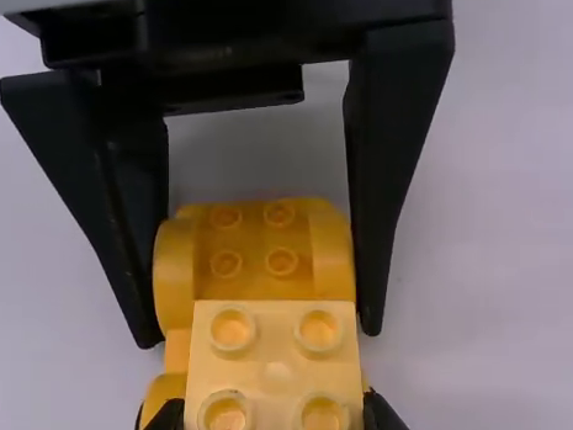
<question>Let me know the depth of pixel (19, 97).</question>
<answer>110 millimeters</answer>
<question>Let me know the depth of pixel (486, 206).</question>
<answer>175 millimeters</answer>
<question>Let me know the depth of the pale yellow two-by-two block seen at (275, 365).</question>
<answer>88 millimeters</answer>
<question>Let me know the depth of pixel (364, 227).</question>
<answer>123 millimeters</answer>
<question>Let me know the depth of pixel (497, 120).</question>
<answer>196 millimeters</answer>
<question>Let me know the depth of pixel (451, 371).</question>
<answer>145 millimeters</answer>
